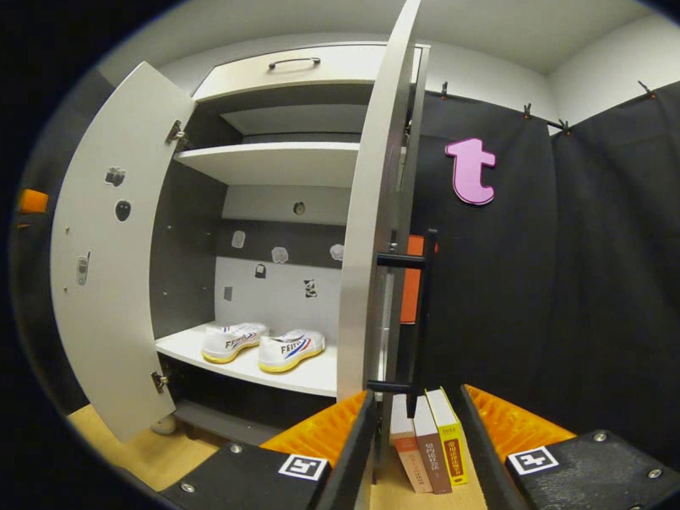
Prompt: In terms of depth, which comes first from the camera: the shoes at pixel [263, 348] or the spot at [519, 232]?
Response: Weighing the shoes at pixel [263, 348] against the spot at [519, 232] for camera distance, the nearer is the shoes at pixel [263, 348].

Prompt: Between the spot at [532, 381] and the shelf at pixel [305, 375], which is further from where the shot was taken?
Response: From the camera's viewpoint, the farther of the shelf at pixel [305, 375] and the spot at [532, 381] is the spot at [532, 381].

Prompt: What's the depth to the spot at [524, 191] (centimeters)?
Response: In camera coordinates, the spot at [524, 191] has a depth of 75.8 centimeters.

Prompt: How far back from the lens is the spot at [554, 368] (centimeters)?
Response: The z-distance from the camera to the spot at [554, 368] is 62.9 centimeters.

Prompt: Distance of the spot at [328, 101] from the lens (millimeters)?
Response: The spot at [328, 101] lies at roughly 496 millimeters from the camera.

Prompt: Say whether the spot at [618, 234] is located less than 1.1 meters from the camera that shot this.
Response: yes

